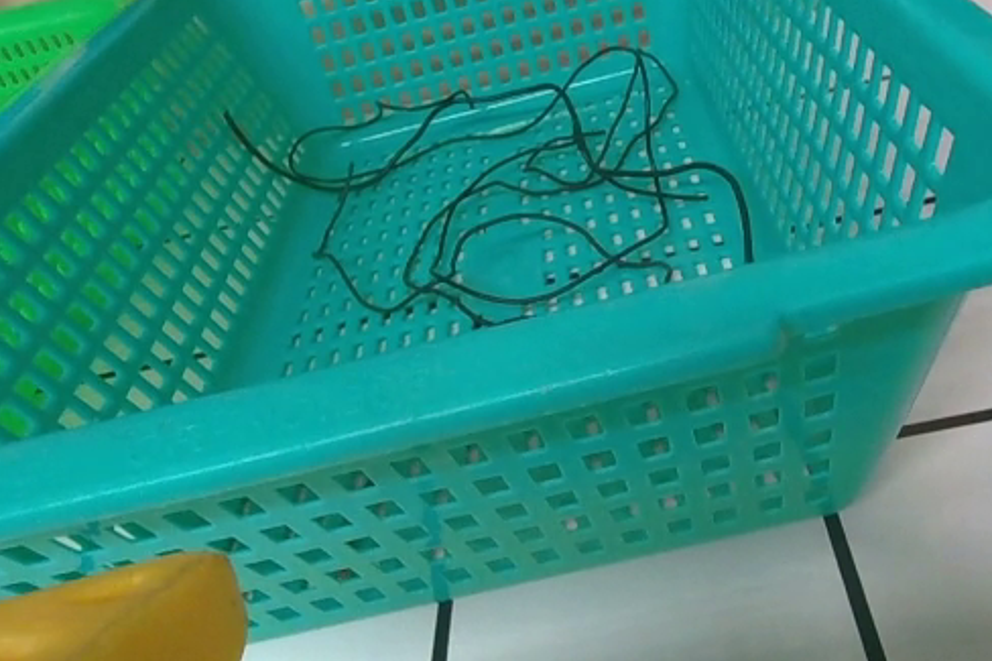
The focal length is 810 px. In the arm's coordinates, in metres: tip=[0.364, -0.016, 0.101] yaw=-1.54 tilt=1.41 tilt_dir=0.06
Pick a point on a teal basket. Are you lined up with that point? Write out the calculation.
Teal basket: pixel (580, 358)
Spot straight below the gripper: below the picture
Error right in the picture ≈ -0.004 m
Error up in the picture ≈ 0.026 m
Picture right, in the arm's axes = (cos(yaw), sin(yaw)) = (cos(-1.54), sin(-1.54)) = (0.031, -1.000)
Picture up, in the arm's axes = (-sin(yaw), cos(yaw)) = (1.000, 0.031)
Move = error right × picture right + error up × picture up = -0.004 × (0.031, -1.000) + 0.026 × (1.000, 0.031) = (0.026, 0.005) m
Goal = tip + move = (0.364, -0.016) + (0.026, 0.005) = (0.390, -0.011) m
Length of the move = √(0.026² + 0.005²) = 0.026 m
Lined up (within 0.02 m)? 0.026 ≥ 0.02, so no
